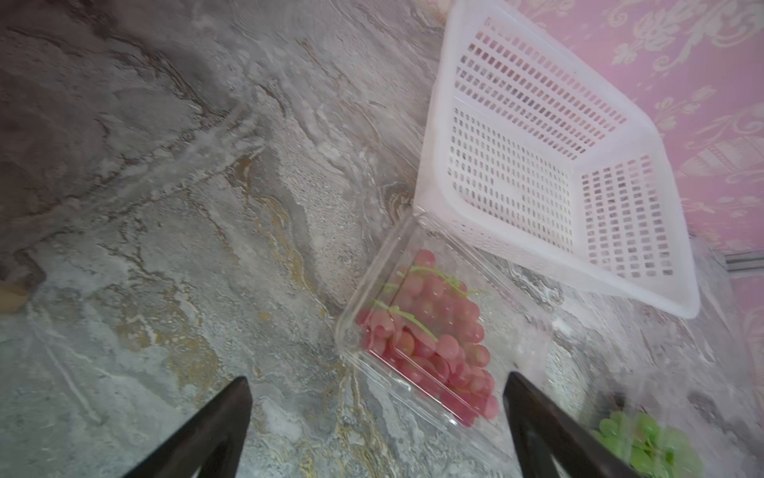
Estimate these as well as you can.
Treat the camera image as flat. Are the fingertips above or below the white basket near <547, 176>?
The fingertips appear below the white basket near <547, 176> in the camera image.
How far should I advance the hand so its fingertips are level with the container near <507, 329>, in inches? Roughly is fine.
Roughly 7 in ahead of the tips.
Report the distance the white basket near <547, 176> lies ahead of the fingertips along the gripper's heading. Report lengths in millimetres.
The white basket near <547, 176> is 337 mm ahead.
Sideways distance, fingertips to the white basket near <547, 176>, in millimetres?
From here, 256 mm to the right.
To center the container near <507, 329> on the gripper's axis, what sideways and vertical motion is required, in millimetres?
The gripper should go 150 mm to the right and 145 mm down.
